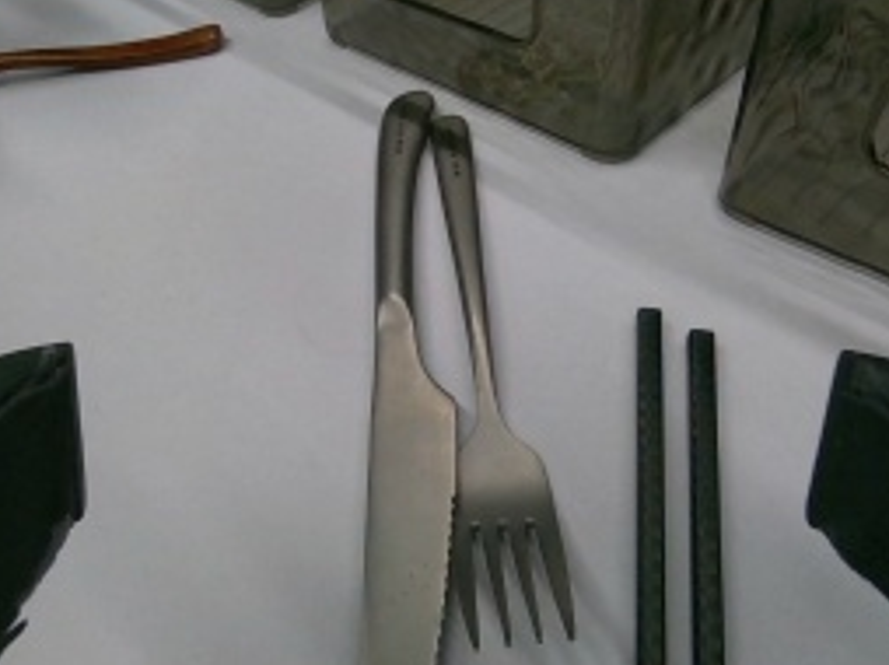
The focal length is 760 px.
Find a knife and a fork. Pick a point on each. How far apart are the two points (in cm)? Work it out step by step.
Knife: at (411, 456), depth: about 17.5 cm
Fork: at (505, 491), depth: about 16.8 cm
Gap in the image plane: about 2.1 cm
Depth gap = 17.5 - 16.8 = 0.7 cm
Straight-line distance = sqrt(gap in the image plane^2 + depth gap^2) = sqrt(2.1^2 + 0.7^2) = 2.2 cm
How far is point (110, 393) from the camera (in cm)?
20.8
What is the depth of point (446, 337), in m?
0.204
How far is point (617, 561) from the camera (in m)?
0.156
